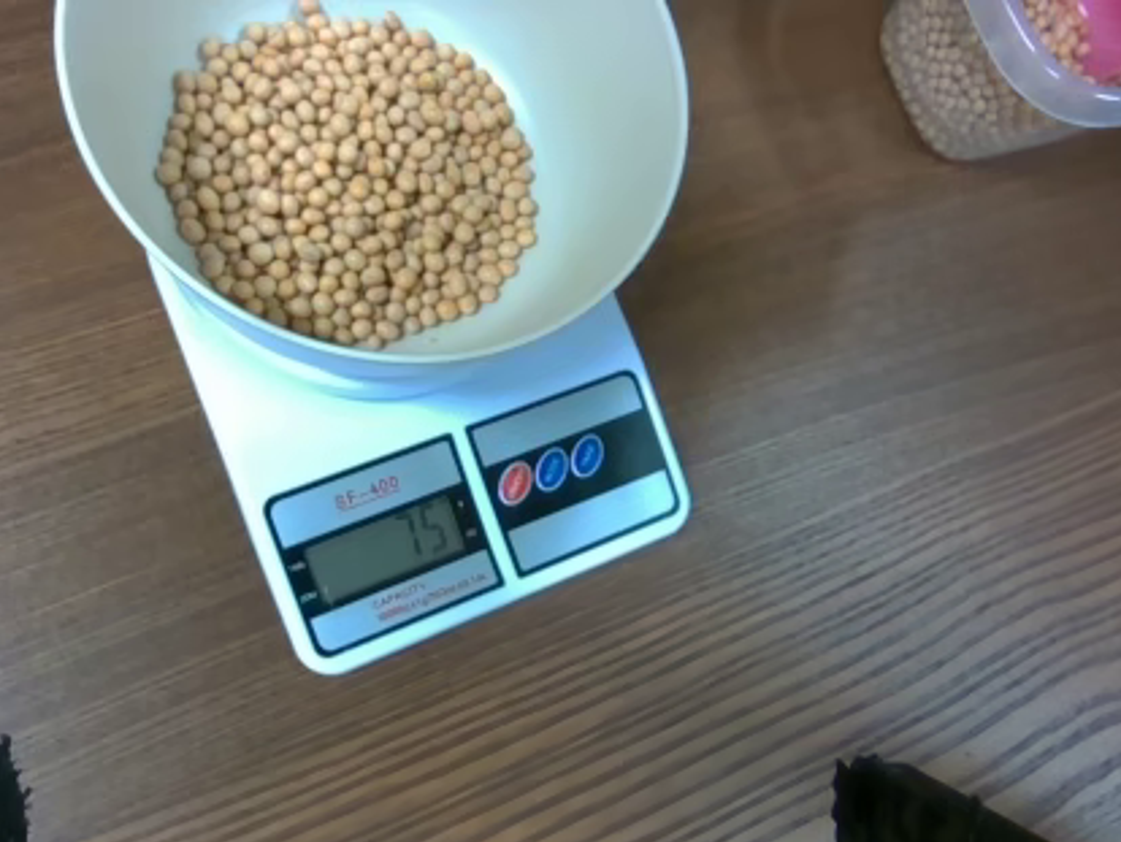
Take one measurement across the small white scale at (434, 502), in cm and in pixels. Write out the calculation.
Real size ≈ 14.9 cm
Opposite edges: (231, 476), (627, 330)
Apparent size = √((627 - 231)² + (476 - 330)²) = 422 px
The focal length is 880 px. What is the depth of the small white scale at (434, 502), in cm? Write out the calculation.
Distance = focal length × real size / apparent size = 880 × 14.9 / 422 = 31.1 cm
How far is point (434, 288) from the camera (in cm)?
28.3
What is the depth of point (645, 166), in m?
0.25
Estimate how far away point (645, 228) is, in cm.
24.0
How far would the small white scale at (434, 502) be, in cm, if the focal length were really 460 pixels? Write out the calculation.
Distance = focal length × real size / apparent size = 460 × 14.9 / 422 = 16.2 cm
